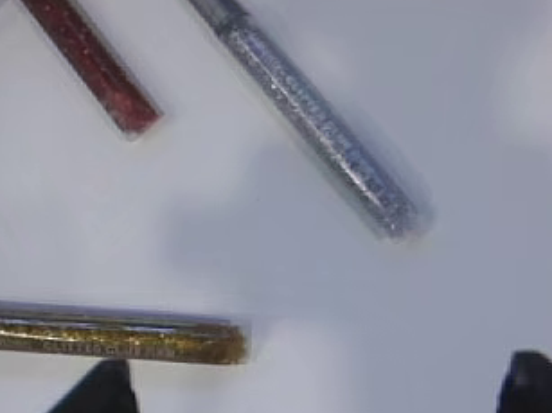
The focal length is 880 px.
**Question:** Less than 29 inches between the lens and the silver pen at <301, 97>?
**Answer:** yes

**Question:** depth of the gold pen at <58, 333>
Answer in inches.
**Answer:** Its depth is about 12.0 inches.

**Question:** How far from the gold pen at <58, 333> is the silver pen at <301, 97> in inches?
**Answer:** Approximately 4.5 inches.

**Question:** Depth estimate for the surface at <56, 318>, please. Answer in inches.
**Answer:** Roughly 12.2 inches.

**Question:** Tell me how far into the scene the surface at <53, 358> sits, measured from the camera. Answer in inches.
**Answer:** It's about 12.4 inches away.

